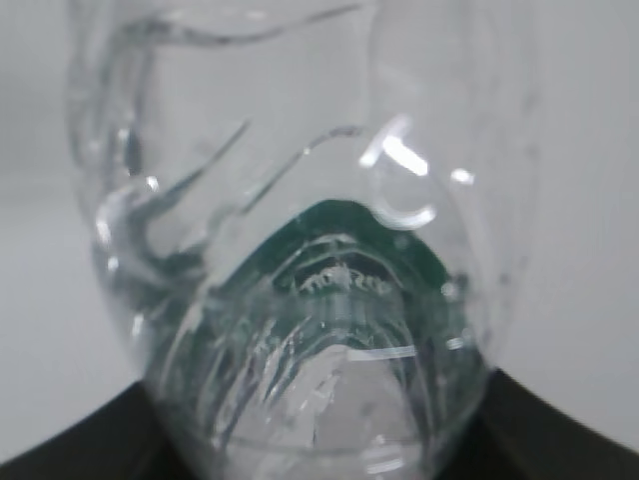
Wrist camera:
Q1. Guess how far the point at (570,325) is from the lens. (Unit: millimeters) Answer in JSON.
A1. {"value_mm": 321}

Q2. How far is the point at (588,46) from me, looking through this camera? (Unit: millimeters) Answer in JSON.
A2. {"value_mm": 350}

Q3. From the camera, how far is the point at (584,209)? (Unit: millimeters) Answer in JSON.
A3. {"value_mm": 334}

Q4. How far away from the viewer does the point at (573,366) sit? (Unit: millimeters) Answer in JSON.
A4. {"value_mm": 317}

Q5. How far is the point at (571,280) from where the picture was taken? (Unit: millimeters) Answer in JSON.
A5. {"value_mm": 326}

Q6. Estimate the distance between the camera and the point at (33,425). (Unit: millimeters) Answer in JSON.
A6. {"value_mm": 341}

